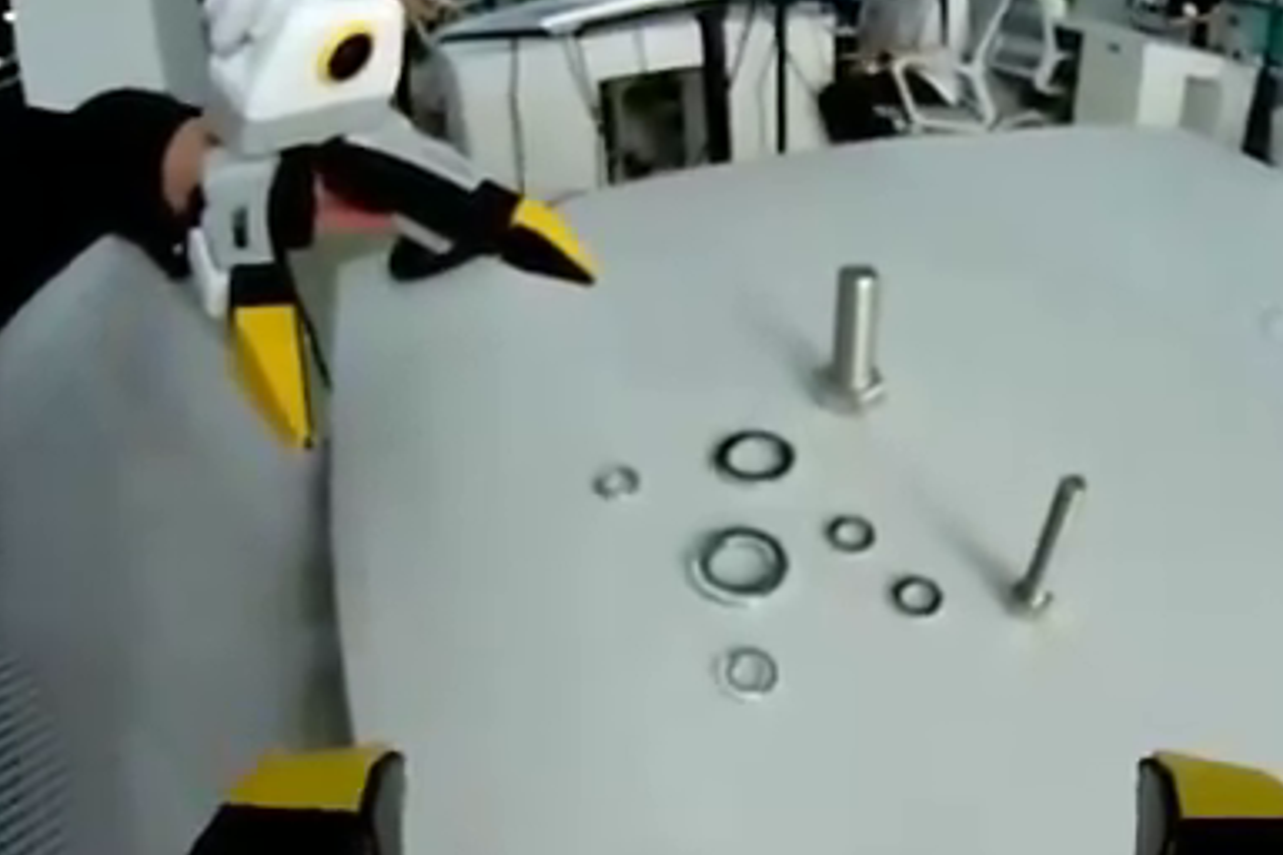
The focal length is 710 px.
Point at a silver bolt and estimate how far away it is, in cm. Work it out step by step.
Pixel: (850, 382)
Edge pixels: (851, 265), (851, 409)
Span in pixels = 409 − 265 = 144 px
Physical span ≈ 6.7 cm
Distance from the camera = focal length × physical span / span in pixels = 710 × 6.7 / 144 = 33.0 cm
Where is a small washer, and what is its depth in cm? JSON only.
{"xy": [753, 455], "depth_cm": 31.0}
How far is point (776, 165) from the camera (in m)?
0.64
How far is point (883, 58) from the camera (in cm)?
207.3
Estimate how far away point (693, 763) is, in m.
0.20
